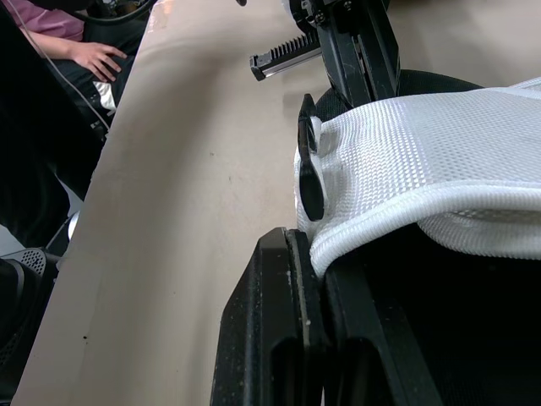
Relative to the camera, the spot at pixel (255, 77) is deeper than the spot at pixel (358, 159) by twelve centimetres.
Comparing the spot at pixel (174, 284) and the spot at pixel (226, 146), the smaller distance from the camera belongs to the spot at pixel (174, 284).
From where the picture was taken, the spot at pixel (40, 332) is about sixteen centimetres away.
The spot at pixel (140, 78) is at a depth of twenty-seven centimetres.
